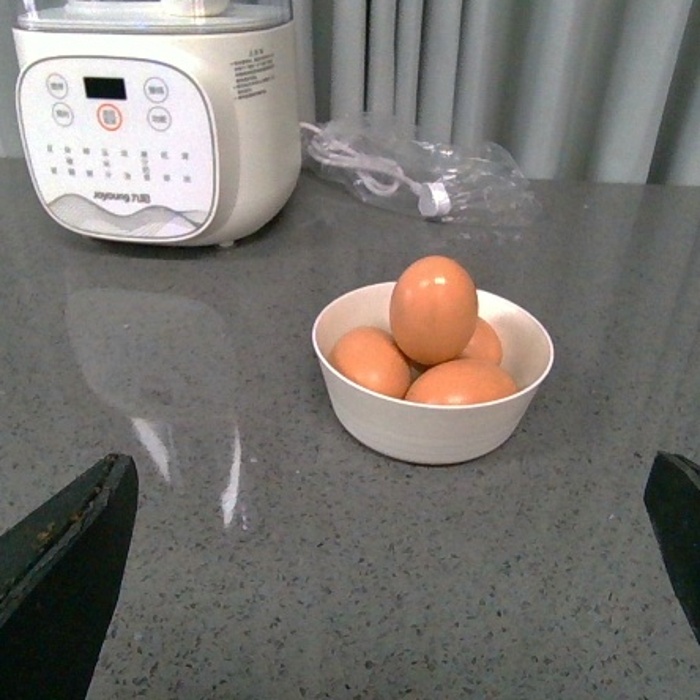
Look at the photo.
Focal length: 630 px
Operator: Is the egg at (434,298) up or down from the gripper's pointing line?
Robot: In the gripper's own frame, the vertical direction toward the egg at (434,298) is down.
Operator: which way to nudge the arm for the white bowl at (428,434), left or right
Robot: Aligning the TCP with the white bowl at (428,434) requires a shift to the right.
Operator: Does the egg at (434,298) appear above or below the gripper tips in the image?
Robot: The egg at (434,298) appears above the gripper tips in the image.
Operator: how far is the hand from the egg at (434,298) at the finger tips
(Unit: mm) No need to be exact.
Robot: Right now, the egg at (434,298) is 200 millimeters from the gripper tips.
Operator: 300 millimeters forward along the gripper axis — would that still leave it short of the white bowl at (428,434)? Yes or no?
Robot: no
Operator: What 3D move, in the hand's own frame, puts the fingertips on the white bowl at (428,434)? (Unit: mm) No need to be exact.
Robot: In the end effector's own frame, reaching the white bowl at (428,434) takes a move of 36 millimeters to the right, 111 millimeters down and 144 millimeters forward.
